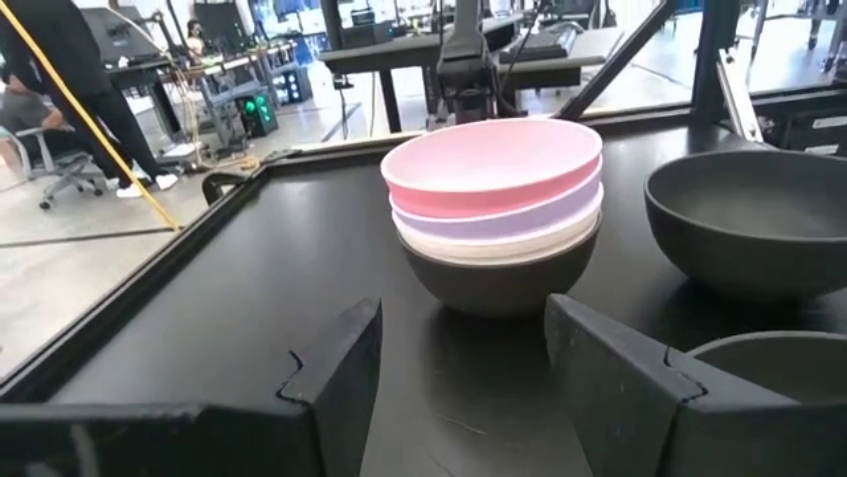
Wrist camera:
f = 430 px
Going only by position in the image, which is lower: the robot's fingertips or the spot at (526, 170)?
The robot's fingertips are lower in the image.
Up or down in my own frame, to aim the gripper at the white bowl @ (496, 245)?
It's down in the gripper's frame.
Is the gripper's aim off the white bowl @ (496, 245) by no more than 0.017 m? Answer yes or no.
no
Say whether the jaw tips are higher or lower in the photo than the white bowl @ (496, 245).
The jaw tips are lower in the photo.
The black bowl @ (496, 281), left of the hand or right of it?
Right, I think.
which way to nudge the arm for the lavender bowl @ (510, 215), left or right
My answer: right.
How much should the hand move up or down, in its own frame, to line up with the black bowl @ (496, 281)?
Move the gripper 5.3 cm down.
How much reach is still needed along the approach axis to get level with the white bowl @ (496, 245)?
Looks like 13.2 cm.
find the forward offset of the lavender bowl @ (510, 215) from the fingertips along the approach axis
13.1 cm along the approach axis.
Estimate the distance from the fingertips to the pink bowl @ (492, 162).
25.7 cm from the fingertips.
